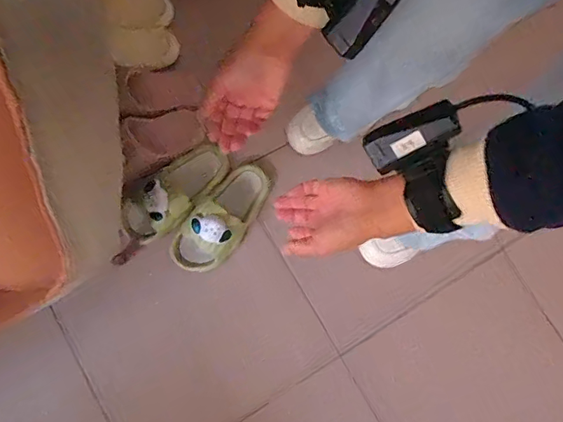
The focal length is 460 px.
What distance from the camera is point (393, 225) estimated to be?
1.242 feet

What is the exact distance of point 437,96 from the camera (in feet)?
2.534

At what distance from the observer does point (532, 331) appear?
2.729 ft

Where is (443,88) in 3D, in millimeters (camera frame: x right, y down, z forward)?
(267, -202, 753)

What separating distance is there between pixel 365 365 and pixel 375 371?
20mm

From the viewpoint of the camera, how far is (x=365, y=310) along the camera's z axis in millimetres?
921

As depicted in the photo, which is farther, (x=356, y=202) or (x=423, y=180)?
(x=356, y=202)

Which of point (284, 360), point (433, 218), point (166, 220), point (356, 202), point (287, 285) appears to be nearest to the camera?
point (433, 218)

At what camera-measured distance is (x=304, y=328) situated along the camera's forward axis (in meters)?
0.939

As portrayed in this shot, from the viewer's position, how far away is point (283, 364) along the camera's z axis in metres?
0.903

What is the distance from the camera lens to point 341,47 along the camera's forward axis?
379mm

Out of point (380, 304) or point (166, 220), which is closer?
point (166, 220)

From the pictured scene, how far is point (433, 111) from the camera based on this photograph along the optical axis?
0.346 meters

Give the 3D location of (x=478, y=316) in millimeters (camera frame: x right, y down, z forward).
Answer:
(369, 199, 862)

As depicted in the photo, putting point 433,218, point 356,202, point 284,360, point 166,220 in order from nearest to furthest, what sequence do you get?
point 433,218 → point 356,202 → point 166,220 → point 284,360

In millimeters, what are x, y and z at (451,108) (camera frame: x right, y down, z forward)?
(126, -76, 340)

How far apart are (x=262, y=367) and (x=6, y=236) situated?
0.592 metres

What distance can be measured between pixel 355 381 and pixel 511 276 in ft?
1.161

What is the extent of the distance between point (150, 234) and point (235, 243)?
15.5 cm

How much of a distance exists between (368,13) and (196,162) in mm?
564

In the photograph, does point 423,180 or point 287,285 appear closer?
point 423,180

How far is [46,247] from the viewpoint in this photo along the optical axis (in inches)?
18.50

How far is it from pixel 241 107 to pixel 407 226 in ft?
0.769
